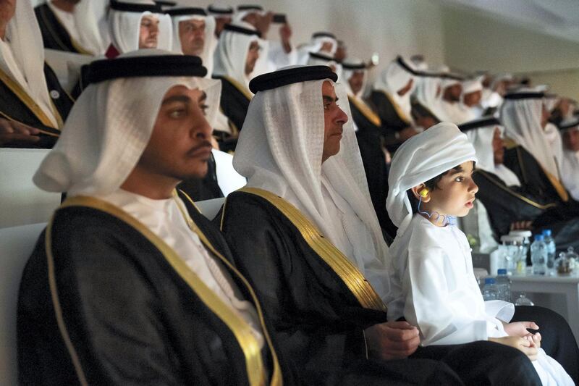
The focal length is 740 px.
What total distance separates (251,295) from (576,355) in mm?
1326

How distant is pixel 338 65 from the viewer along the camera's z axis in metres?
7.81

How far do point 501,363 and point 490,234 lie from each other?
9.42 feet

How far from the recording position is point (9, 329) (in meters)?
1.54

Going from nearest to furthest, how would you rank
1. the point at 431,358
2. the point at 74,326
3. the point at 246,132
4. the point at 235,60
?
the point at 74,326, the point at 431,358, the point at 246,132, the point at 235,60

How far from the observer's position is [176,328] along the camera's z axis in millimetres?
1489

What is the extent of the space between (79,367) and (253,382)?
37cm

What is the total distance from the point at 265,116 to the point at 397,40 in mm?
10086

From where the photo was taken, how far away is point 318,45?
849 centimetres

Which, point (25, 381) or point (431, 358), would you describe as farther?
point (431, 358)

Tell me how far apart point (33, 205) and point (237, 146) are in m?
0.64

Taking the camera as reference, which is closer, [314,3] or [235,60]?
[235,60]

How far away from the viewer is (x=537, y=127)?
6297 mm

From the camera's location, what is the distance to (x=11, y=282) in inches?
61.9

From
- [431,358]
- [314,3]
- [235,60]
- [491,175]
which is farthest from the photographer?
[314,3]

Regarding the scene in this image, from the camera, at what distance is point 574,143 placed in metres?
6.43

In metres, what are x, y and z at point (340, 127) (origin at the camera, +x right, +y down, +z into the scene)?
(0.17, -0.21, 2.39)

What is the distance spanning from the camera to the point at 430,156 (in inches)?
83.1

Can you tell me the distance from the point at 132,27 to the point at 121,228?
3.45m

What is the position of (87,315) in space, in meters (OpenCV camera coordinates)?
(-0.38, 0.23, 1.38)

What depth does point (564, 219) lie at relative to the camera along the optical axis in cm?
515

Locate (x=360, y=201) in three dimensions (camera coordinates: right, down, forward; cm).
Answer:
(24, 3, 246)

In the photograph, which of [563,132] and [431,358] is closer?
[431,358]
